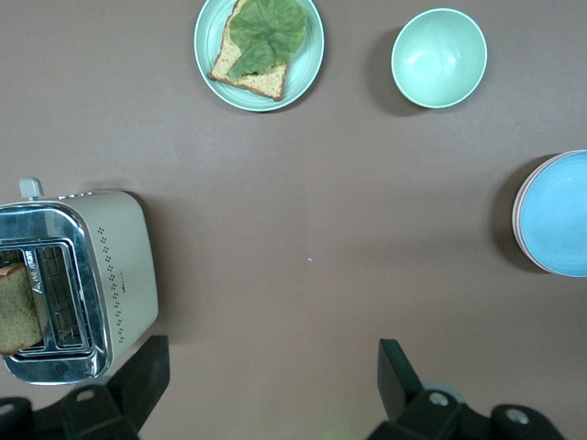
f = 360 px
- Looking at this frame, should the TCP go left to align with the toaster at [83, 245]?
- Yes.
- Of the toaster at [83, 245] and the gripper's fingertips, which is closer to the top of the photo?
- The toaster at [83, 245].
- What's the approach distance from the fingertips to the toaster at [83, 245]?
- ~278 mm.
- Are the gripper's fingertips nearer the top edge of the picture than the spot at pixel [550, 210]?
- No.
